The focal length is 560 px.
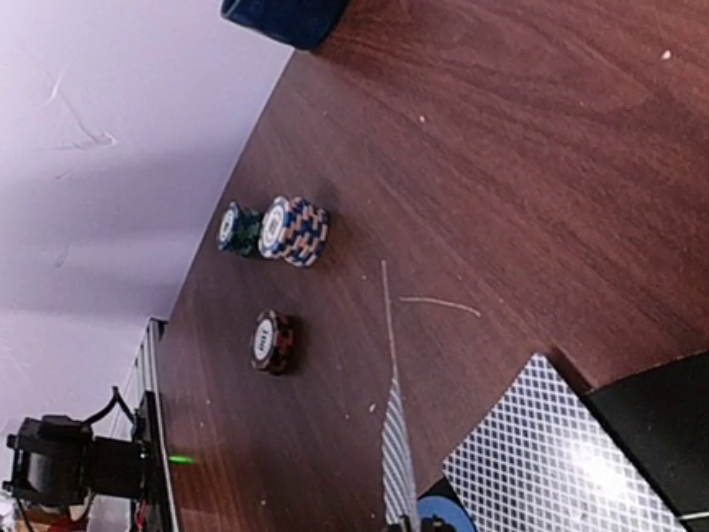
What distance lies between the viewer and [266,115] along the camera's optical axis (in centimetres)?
52.1

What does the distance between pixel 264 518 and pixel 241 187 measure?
0.306m

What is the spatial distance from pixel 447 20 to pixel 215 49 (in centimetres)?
33.3

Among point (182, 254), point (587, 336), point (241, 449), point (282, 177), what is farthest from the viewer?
point (182, 254)

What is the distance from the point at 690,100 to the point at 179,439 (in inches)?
19.44

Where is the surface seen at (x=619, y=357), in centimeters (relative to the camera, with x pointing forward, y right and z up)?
(16.0, 8.3, -3.0)

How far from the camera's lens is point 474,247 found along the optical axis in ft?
0.756

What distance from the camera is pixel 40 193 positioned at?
57.2cm

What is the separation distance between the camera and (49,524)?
0.847 meters

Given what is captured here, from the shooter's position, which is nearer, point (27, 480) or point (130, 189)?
point (27, 480)

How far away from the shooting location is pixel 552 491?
163 mm

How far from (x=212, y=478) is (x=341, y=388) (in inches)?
7.59

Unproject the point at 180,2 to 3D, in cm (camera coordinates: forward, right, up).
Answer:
(51.0, -18.4, 26.7)

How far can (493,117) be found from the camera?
0.792 feet

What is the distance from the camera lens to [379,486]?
0.242 metres

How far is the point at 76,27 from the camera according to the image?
48.8 centimetres

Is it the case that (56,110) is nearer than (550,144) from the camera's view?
No

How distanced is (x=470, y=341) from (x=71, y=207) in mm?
542

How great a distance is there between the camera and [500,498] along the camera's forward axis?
0.179 m

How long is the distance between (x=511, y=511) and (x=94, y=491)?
1.569 ft

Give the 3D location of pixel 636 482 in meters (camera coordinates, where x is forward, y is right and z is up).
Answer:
(0.139, 0.080, -0.064)

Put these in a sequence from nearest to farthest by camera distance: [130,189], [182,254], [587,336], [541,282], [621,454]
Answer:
[621,454] < [587,336] < [541,282] < [130,189] < [182,254]

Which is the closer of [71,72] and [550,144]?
[550,144]
